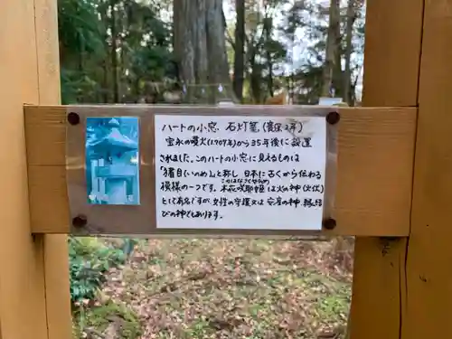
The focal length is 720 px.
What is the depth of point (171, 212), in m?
0.848
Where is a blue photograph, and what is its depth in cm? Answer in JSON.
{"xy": [112, 160], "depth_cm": 84.2}
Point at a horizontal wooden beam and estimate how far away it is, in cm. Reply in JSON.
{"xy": [355, 176], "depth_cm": 84.2}
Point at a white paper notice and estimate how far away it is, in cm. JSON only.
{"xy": [240, 173], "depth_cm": 84.4}
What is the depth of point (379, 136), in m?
0.835
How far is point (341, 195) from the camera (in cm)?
84.6
